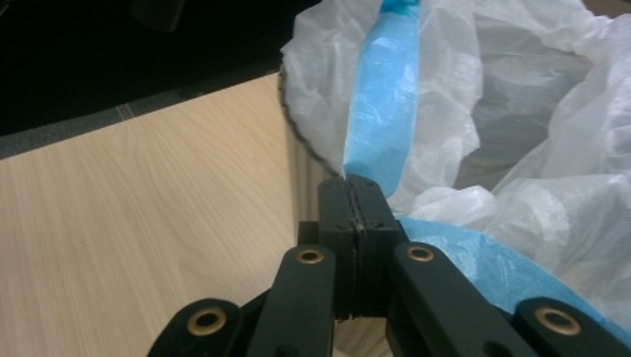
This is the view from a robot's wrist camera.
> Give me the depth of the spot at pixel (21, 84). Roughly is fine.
113 centimeters.
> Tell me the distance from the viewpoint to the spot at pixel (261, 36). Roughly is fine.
149 centimeters.
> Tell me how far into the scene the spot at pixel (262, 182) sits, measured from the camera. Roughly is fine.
45 centimeters.
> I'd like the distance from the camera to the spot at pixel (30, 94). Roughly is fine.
116 centimeters.
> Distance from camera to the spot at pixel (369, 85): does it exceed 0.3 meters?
No.
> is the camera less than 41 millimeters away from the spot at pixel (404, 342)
No.
